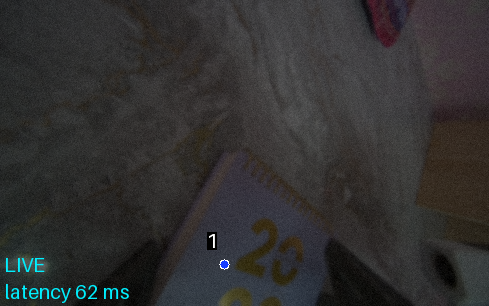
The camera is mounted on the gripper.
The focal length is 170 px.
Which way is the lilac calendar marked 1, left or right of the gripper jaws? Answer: left
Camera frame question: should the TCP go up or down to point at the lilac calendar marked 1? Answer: down
